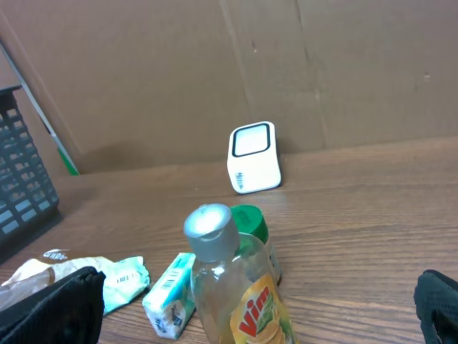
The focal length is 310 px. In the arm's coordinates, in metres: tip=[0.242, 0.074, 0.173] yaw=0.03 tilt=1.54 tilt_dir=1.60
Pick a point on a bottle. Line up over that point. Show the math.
Bottle: at (242, 311)
Where the gripper would land: below the image
Offset right in the image ≈ -0.040 m
Offset up in the image ≈ 0.067 m
Image right, in the arm's axes = (cos(yaw), sin(yaw)) = (cos(0.03), sin(0.03)) = (1.000, 0.030)
Image up, in the arm's axes = (-sin(yaw), cos(yaw)) = (-0.030, 1.000)
Move = offset right * image right + offset up * image up = -0.040 * (1.000, 0.030) + 0.067 * (-0.030, 1.000) = (-0.042, 0.066) m
New position = tip + move = (0.242, 0.074) + (-0.042, 0.066) = (0.200, 0.140) m
Length of the move = sqrt((-0.042)^2 + 0.066^2) = 0.078 m
Lined up before the move (within 0.02 m)? 0.078 >= 0.02, so no
